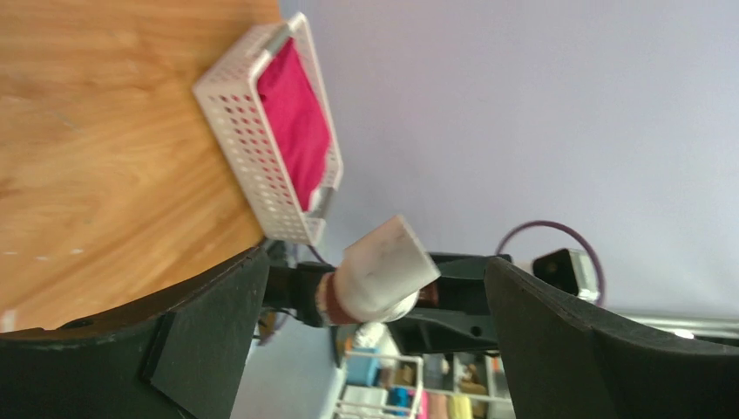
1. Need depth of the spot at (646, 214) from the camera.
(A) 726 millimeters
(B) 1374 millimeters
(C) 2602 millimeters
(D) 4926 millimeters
(A) 726 millimeters
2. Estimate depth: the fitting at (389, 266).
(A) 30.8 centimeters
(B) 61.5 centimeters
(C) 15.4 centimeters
(C) 15.4 centimeters
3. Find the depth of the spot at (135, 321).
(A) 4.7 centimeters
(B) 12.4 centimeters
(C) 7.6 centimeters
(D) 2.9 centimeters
(C) 7.6 centimeters
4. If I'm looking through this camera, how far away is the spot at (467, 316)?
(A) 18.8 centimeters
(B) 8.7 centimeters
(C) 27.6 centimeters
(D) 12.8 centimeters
(C) 27.6 centimeters
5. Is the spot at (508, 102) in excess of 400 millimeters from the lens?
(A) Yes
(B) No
(A) Yes
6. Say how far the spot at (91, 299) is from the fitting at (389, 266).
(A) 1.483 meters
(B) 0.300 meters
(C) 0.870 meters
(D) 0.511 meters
(B) 0.300 meters
